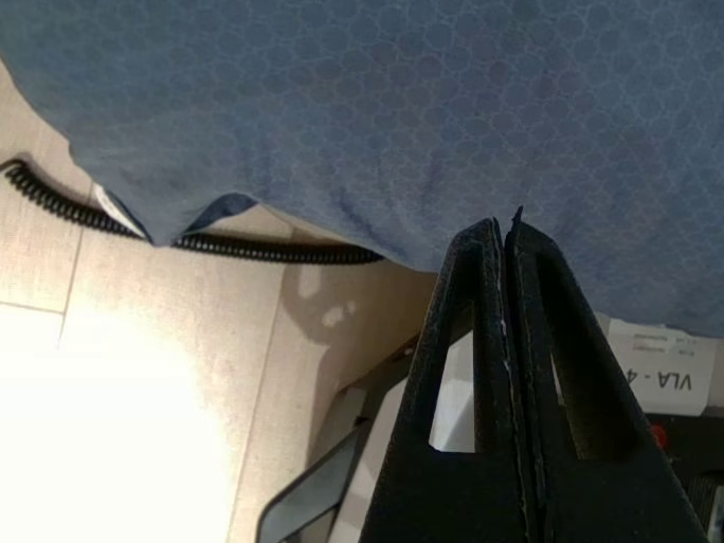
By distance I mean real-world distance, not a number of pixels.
Input: What's the spatial distance between point (21, 506) and point (127, 86)?
Output: 0.639 m
Input: which one closer to camera, point (21, 506) or point (367, 441)?
Output: point (367, 441)
Input: what's the real distance point (395, 182) to point (400, 62)
Output: 0.044 m
Input: Need depth of point (132, 250) from the camera.
Output: 0.680 m
Input: Find the distance between point (127, 86) and the camera.
Output: 0.203 m
Input: Identify whichever of point (395, 182) and point (400, 62) lies farther from the camera.
Output: point (395, 182)
Input: What is the depth value of point (674, 186)?
Output: 0.200 m
Input: If I drew a straight line from point (132, 250) to point (367, 441), how long would it be?
Output: 0.308 m
